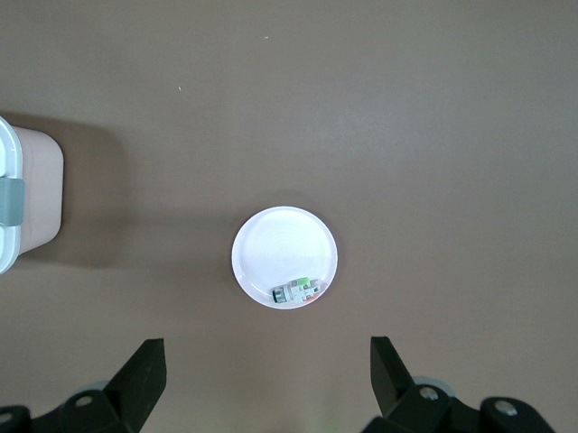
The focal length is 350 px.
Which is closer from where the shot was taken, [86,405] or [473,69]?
[86,405]

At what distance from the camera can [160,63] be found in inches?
22.95

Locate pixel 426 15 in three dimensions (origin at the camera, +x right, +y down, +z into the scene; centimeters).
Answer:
(22.2, -33.2, 56.7)

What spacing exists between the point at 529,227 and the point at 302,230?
0.405m

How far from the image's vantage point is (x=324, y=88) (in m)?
0.586

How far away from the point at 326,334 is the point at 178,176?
393mm

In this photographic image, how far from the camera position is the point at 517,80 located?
58.0 cm

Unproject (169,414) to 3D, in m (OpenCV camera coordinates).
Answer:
(-0.238, 0.386, 0.678)

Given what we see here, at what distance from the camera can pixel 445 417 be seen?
9.5 cm

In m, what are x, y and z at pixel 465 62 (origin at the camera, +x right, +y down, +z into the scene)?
(0.291, -0.259, 0.577)

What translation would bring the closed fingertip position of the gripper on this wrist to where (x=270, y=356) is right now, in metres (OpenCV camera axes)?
(-0.028, 0.203, 0.494)

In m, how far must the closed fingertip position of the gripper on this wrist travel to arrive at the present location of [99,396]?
0.075

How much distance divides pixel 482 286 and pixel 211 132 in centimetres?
55.8

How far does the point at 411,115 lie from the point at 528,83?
20.2 centimetres

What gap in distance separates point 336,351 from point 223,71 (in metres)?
0.539

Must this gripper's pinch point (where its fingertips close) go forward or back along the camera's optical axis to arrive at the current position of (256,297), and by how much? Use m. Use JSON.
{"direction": "forward", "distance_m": 0.461}

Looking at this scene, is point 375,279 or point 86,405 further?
point 375,279

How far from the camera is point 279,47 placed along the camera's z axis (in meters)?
0.577

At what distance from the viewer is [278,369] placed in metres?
0.661

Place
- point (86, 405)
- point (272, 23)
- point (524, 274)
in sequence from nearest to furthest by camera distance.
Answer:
1. point (86, 405)
2. point (272, 23)
3. point (524, 274)

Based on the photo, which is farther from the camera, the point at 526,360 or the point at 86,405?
the point at 526,360

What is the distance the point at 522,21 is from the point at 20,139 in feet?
2.611

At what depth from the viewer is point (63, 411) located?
100 mm

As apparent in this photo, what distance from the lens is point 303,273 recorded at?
628mm

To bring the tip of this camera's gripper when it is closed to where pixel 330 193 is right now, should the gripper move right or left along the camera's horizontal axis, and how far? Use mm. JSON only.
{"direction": "right", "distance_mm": 79}

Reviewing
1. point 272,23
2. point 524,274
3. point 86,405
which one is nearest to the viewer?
point 86,405

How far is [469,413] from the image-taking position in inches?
4.02
